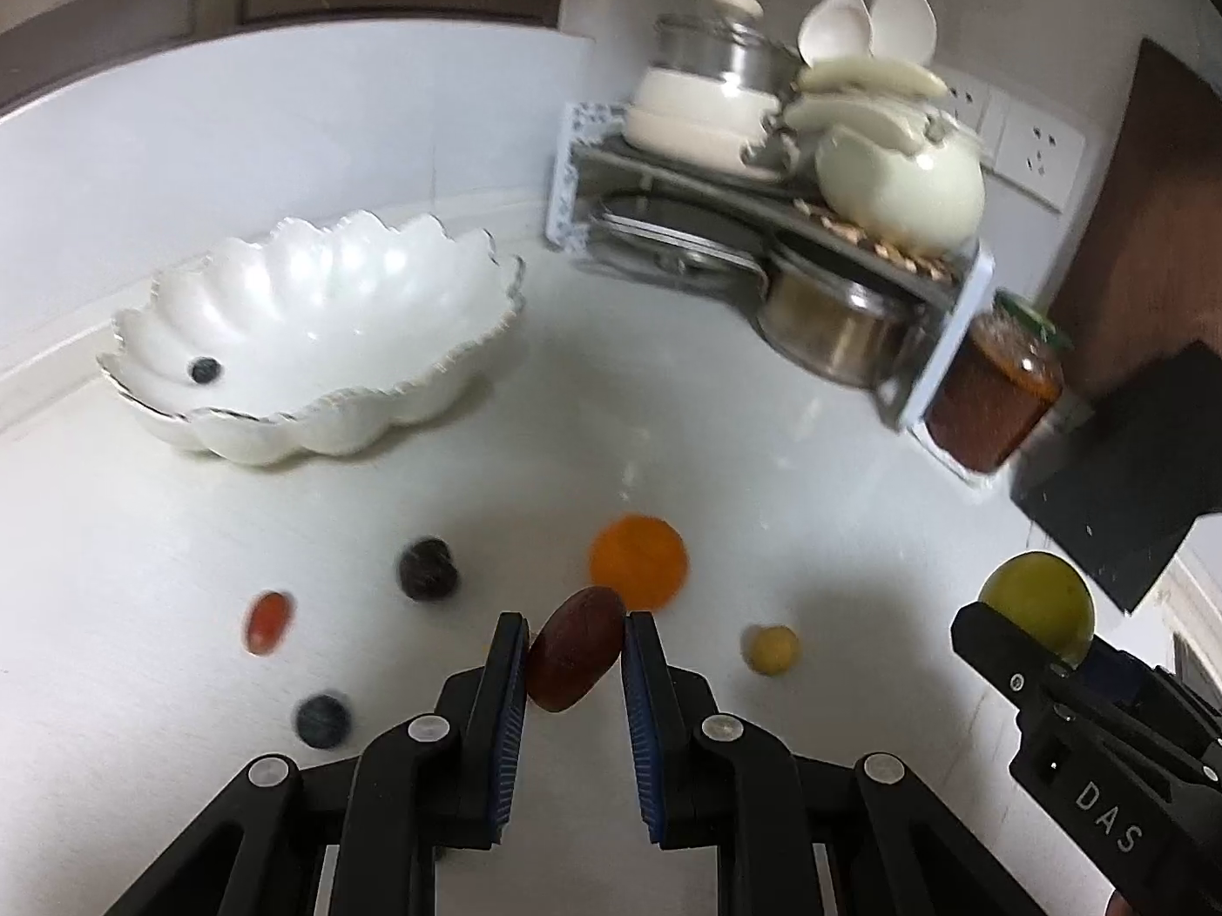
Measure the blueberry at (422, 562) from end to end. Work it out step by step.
Actual size ~ 2.7 cm
Opposite edges: (415, 542), (436, 600)
Size in pixels = sqrt((436 - 415)**2 + (600 - 542)**2) = 62 px
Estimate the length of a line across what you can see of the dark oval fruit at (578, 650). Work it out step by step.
Actual size ~ 1.7 cm
Opposite edges: (546, 623), (605, 672)
Size in pixels = sqrt((605 - 546)**2 + (672 - 623)**2) = 77 px
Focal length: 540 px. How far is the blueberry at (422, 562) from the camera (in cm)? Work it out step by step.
Distance = focal length * actual size / size in pixels = 540 * 2.7 / 62 = 23.5 cm
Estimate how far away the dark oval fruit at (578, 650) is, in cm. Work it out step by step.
Distance = focal length * actual size / size in pixels = 540 * 1.7 / 77 = 11.9 cm
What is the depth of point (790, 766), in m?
0.07
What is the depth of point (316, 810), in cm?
6.1
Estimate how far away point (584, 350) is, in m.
0.40
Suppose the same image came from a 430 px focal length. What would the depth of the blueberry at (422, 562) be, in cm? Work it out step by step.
Distance = focal length * actual size / size in pixels = 430 * 2.7 / 62 = 18.7 cm
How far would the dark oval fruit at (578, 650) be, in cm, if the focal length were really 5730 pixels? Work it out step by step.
Distance = focal length * actual size / size in pixels = 5730 * 1.7 / 77 = 126.5 cm
